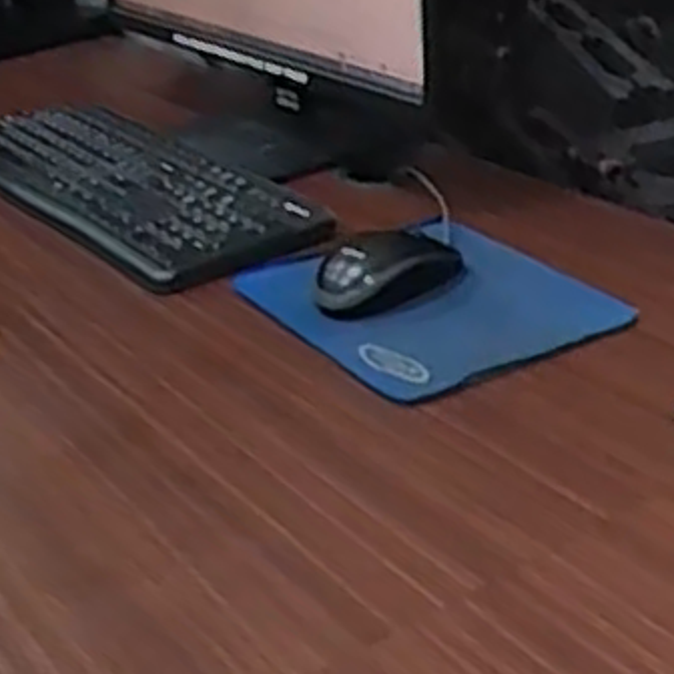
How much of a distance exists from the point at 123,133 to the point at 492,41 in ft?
1.13

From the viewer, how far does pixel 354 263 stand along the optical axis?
81.3 centimetres

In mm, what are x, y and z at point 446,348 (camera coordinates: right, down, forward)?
(64, 6, 751)

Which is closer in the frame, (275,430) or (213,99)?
(275,430)

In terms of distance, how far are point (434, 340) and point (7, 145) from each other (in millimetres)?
536

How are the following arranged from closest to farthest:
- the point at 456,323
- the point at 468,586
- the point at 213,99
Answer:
the point at 468,586
the point at 456,323
the point at 213,99

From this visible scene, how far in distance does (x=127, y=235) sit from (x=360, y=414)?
30.5 cm

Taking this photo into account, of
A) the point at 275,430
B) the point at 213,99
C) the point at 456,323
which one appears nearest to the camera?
the point at 275,430

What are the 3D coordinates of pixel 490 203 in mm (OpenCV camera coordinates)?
(116, -101, 967)

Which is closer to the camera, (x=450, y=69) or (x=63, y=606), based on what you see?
(x=63, y=606)

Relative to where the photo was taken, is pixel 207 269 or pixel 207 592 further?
pixel 207 269

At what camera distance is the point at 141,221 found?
3.118 feet

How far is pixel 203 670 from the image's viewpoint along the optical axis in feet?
1.72

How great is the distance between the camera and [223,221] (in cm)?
93.2

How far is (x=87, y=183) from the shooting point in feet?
3.38

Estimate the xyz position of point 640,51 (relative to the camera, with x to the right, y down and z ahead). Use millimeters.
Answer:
(220, -207, 925)

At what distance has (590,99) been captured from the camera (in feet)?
3.23

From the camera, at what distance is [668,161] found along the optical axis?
938 millimetres

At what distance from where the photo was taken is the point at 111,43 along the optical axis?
5.453 ft

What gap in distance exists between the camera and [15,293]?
0.90 m

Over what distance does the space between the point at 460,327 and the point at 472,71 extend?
36.2 centimetres

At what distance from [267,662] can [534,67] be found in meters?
0.63

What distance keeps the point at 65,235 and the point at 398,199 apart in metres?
0.25
